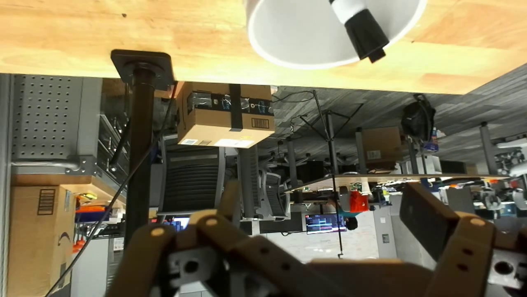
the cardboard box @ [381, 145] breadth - 41.4 centimetres
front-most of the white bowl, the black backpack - the white bowl
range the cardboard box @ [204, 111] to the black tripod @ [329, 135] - 197.8 centimetres
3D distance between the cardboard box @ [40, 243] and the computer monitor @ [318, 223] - 390.9 centimetres
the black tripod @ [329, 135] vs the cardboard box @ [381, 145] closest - the black tripod
